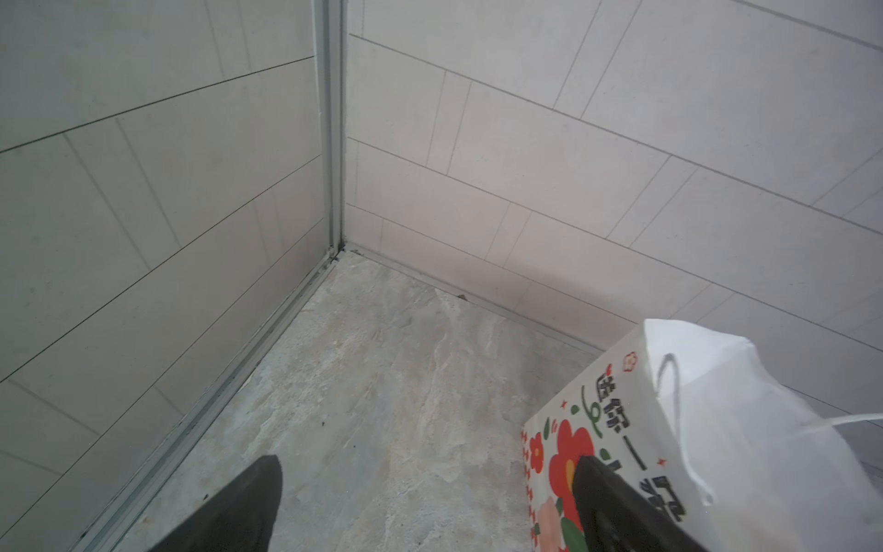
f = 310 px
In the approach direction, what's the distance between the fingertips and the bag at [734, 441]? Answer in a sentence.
In the pointing direction, the distance still to close between the jaws and the bag at [734, 441] is 14 cm.
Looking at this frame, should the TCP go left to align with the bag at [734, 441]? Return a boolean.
false
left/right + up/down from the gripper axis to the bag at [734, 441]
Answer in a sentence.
In the gripper frame, pointing the fingers straight at the bag at [734, 441] calls for a shift of 29 cm to the right and 16 cm down.
